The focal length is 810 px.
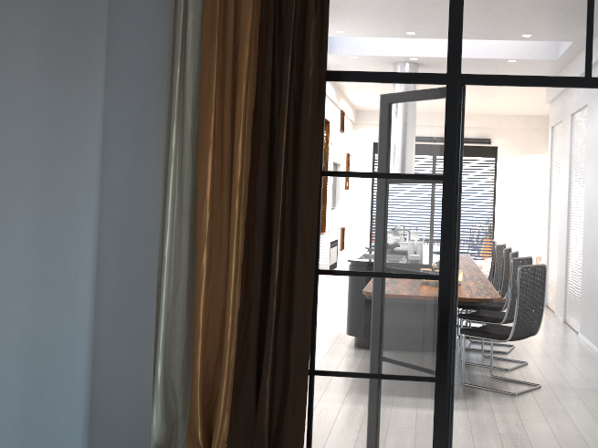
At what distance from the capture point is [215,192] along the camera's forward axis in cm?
401

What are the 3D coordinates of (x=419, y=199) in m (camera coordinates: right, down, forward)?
(0.62, -0.13, 4.14)

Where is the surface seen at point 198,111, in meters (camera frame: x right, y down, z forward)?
(-0.50, -0.56, 4.05)

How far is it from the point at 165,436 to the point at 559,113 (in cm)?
873

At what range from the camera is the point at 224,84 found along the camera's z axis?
3.99 m

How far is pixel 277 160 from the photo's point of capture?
3.88 meters

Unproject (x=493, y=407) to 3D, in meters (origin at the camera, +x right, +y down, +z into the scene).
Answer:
(1.43, 1.35, 5.91)

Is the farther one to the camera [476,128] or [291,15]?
[476,128]

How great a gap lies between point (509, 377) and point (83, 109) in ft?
14.9

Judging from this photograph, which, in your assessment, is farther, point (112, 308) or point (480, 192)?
point (480, 192)

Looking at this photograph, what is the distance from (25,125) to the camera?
11.2 ft

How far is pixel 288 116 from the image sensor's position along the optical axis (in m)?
3.91

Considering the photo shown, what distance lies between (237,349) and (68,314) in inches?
31.7

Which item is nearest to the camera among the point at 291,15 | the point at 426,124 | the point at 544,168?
the point at 291,15

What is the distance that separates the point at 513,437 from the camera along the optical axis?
16.9 ft

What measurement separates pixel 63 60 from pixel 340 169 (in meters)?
1.44

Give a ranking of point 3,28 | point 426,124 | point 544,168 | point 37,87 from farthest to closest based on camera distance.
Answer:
point 544,168, point 426,124, point 37,87, point 3,28

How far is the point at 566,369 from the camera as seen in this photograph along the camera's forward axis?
24.0 ft

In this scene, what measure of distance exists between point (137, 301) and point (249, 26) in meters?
1.48

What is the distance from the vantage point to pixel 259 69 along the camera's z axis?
3.96 m

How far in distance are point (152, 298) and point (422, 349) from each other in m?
1.39

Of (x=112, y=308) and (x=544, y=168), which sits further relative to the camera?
(x=544, y=168)

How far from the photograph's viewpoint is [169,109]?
13.3 ft
